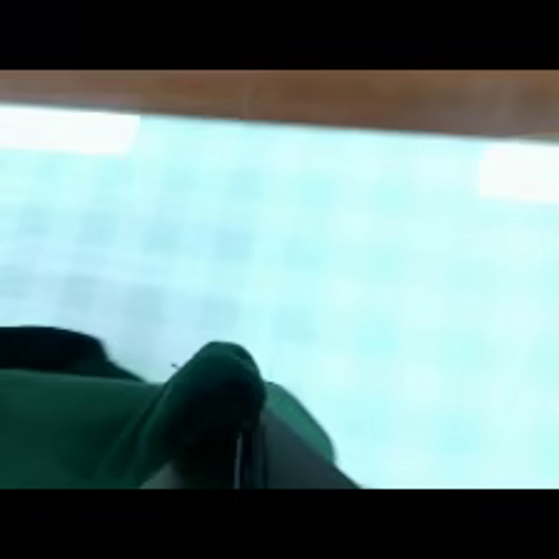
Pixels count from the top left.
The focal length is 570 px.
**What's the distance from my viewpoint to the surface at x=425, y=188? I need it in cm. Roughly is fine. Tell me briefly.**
The z-distance from the camera to the surface at x=425, y=188 is 59 centimeters.

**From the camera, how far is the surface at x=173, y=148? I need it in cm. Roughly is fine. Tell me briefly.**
The surface at x=173, y=148 appears at a camera distance of 66 centimeters.

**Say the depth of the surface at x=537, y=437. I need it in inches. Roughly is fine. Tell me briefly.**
The distance from the camera to the surface at x=537, y=437 is 19 inches.

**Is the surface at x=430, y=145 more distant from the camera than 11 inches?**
Yes

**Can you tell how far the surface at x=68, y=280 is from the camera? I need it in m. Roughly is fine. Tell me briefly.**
Looking through the camera, the surface at x=68, y=280 is about 0.62 meters away.

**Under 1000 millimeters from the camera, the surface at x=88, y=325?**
Yes

